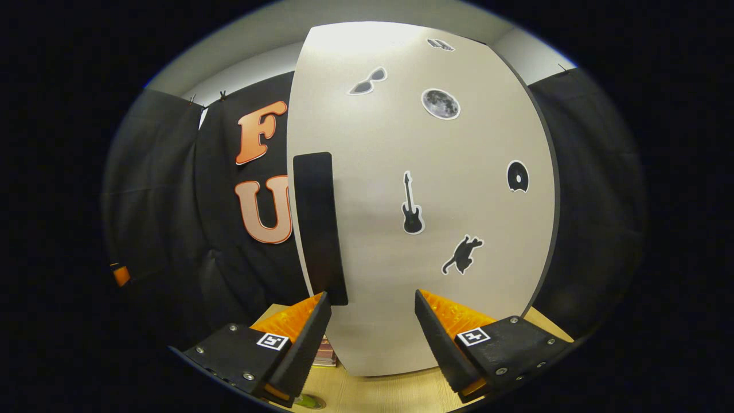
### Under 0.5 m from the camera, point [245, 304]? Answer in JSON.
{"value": false}

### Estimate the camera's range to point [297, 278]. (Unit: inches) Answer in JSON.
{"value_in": 31.7}

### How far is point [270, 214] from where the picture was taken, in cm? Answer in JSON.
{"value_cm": 76.1}

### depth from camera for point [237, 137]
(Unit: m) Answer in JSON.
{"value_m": 0.708}

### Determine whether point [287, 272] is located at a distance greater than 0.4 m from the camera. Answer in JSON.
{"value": true}

